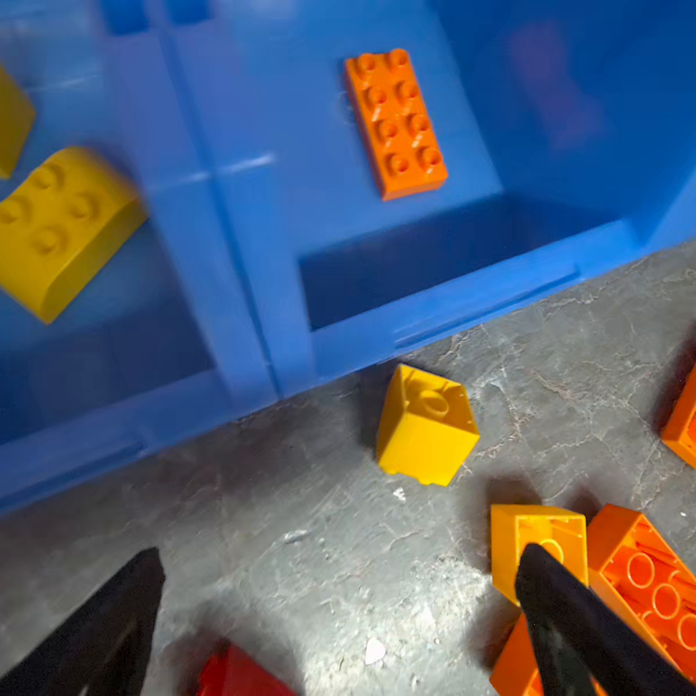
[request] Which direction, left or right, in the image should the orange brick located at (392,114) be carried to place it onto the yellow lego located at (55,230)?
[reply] Left.
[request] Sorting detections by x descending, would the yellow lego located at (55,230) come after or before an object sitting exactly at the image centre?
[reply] After.
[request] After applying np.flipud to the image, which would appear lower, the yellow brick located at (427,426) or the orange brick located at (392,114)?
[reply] The orange brick.
